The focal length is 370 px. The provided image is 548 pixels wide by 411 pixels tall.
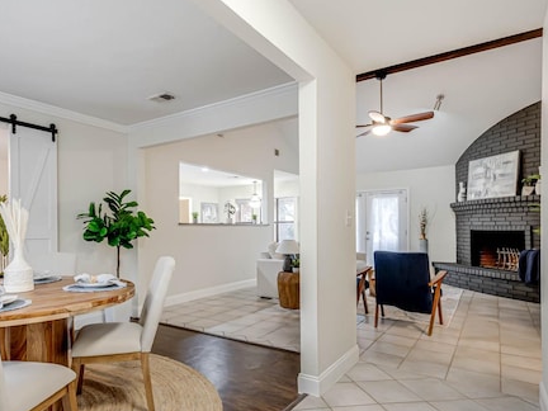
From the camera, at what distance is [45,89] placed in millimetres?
3452

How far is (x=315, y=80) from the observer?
257cm

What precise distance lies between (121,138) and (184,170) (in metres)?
2.97

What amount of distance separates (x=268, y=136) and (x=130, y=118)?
357cm

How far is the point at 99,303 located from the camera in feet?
5.98

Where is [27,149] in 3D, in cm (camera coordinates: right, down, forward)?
(-262, -60, 370)

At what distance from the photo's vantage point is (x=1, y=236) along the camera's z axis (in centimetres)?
393

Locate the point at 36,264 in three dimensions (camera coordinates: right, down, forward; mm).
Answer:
(-2073, 512, 2987)

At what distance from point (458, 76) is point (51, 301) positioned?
5455 millimetres

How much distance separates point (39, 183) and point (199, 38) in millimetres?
2488

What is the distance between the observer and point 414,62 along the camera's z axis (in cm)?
324

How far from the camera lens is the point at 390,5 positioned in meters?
2.36

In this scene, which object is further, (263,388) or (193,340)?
(193,340)

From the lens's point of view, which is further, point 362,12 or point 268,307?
point 268,307

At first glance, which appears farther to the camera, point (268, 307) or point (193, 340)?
point (268, 307)

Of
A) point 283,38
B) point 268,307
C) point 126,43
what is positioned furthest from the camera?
point 268,307

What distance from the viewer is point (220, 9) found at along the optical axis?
178 cm

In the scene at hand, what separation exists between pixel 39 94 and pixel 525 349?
17.1 ft

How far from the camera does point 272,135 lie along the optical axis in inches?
305

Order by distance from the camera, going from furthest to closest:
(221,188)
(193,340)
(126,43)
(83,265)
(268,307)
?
1. (221,188)
2. (268,307)
3. (83,265)
4. (193,340)
5. (126,43)

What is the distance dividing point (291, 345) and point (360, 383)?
0.89 meters

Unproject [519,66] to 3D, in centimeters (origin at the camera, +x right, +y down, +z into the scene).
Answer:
(298, -169, 503)

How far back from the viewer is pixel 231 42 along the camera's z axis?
2741mm
